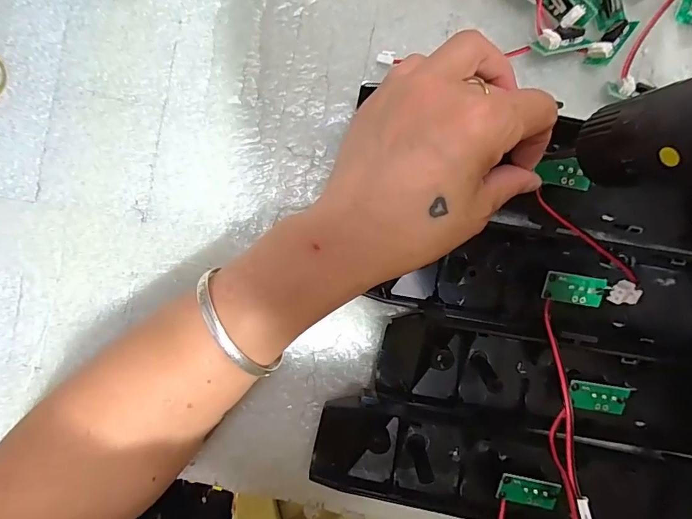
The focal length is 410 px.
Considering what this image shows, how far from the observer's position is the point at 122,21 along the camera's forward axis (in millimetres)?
224

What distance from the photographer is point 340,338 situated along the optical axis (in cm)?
24.0

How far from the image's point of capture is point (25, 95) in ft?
0.719

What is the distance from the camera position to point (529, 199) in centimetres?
23.3

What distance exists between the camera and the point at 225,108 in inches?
9.09

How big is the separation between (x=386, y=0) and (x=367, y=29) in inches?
0.77

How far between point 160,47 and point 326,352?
0.200 meters

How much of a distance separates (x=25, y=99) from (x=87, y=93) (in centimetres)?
3.5

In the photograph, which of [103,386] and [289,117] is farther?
[289,117]

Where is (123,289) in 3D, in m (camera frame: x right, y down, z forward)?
(-0.130, 0.018, 0.228)

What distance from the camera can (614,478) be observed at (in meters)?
0.240

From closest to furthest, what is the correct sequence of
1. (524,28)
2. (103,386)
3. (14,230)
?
(103,386) < (14,230) < (524,28)

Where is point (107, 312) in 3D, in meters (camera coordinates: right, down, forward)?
(-0.140, 0.031, 0.228)

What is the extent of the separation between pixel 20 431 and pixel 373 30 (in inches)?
10.78

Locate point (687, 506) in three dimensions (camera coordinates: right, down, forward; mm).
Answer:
(187, 137, 246)

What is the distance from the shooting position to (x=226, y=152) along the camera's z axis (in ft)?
0.755

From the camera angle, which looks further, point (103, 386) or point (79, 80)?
point (79, 80)

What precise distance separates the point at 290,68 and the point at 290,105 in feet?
0.070

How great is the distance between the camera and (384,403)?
8.73 inches

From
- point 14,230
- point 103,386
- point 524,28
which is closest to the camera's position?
point 103,386

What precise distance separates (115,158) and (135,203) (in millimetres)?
29

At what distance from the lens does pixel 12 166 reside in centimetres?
21.9

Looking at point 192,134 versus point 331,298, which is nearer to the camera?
point 331,298
